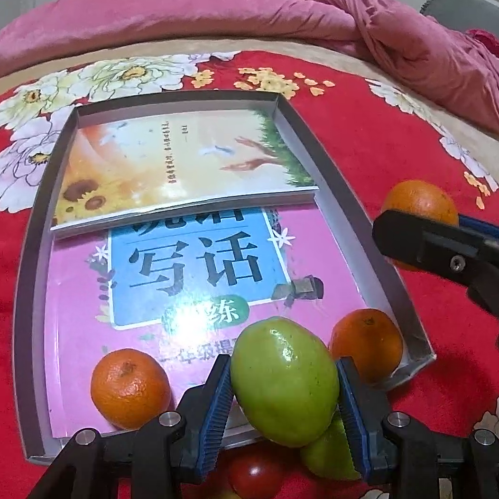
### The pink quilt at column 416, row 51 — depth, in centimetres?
41.1 cm

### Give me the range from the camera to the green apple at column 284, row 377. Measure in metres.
0.094 m

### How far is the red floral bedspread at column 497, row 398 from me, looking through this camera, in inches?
7.2 in

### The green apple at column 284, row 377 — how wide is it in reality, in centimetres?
3.8 cm

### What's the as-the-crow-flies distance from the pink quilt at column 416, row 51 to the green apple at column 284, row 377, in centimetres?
66.0 cm

